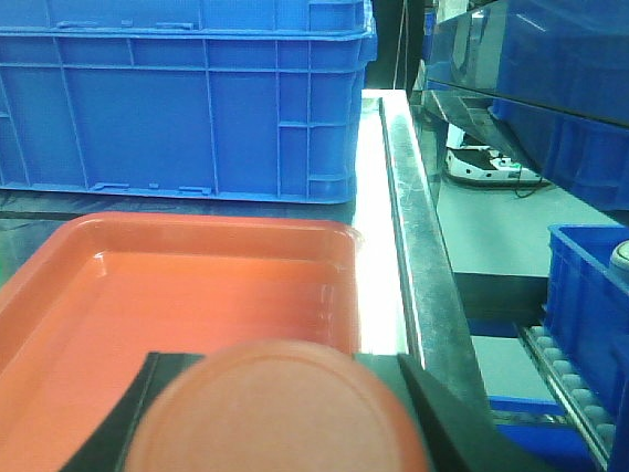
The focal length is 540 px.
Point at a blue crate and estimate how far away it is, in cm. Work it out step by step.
Position in the image: (171, 113)
Edges: (151, 32), (157, 194)
Apparent size = √((157 - 151)² + (194 - 32)²) = 162 px
True size ≈ 16.1 cm
Distance = focal length · true size / apparent size = 540 · 16.1 / 162 = 53.7 cm
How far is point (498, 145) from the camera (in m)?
0.604
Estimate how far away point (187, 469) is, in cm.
7.3
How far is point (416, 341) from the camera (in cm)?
35.2
